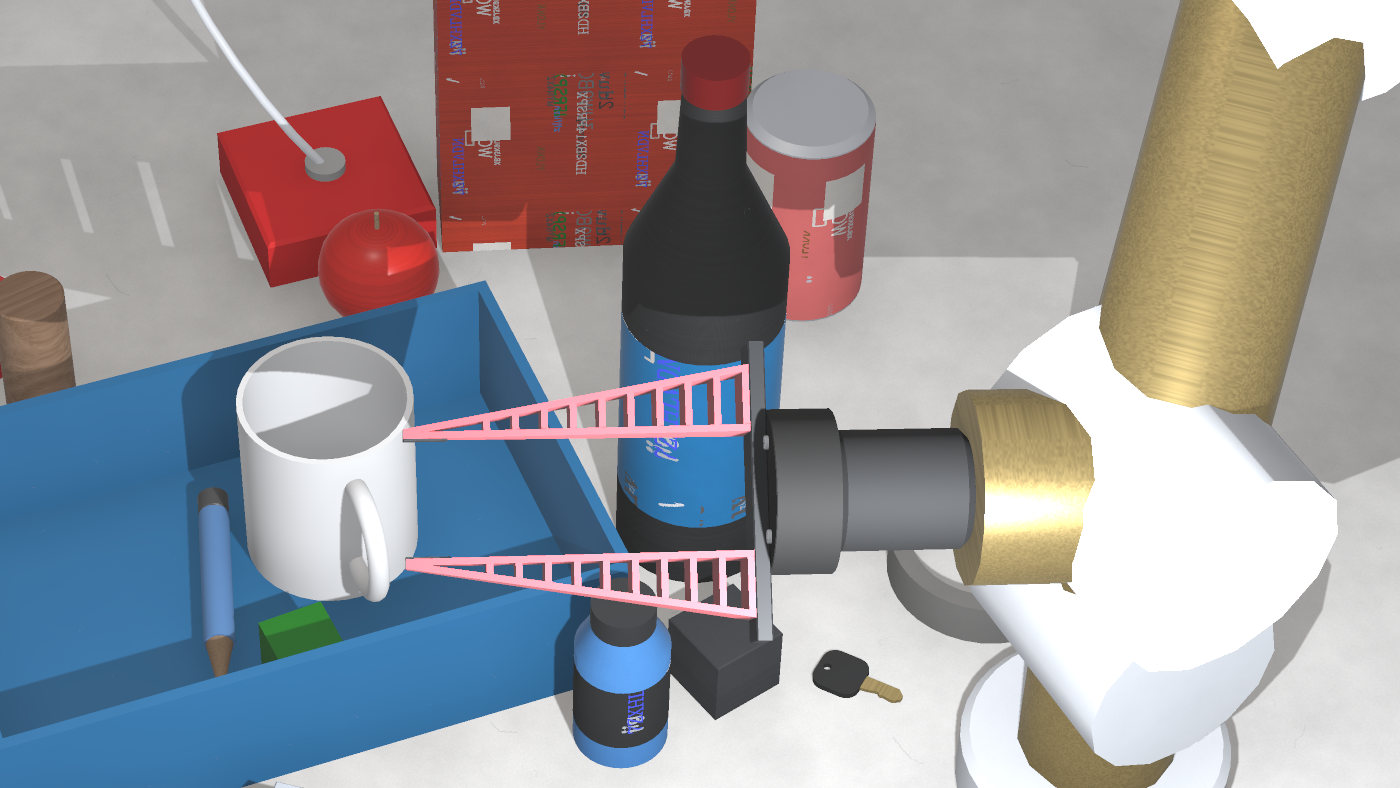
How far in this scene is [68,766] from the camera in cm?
163.5

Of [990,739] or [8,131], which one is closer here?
[990,739]

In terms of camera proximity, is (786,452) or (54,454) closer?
(786,452)

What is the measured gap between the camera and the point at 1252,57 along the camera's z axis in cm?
133.1

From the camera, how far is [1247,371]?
1.334 m

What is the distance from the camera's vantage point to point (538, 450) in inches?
70.28

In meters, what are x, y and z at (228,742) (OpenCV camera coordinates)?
(-0.212, 0.157, 1.667)

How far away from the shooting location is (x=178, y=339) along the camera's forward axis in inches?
74.41

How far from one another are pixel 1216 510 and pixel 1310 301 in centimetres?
65.9

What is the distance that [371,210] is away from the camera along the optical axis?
6.184 ft

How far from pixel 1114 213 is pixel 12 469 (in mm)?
602

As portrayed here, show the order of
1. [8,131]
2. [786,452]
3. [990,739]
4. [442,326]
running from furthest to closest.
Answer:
[8,131]
[442,326]
[990,739]
[786,452]

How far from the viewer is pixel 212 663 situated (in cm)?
172.8

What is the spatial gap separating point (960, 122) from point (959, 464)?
0.713m

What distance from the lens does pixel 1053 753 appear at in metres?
1.652

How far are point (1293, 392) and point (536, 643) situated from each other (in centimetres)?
43.7

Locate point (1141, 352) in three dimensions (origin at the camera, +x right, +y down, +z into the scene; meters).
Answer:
(0.159, -0.015, 1.336)
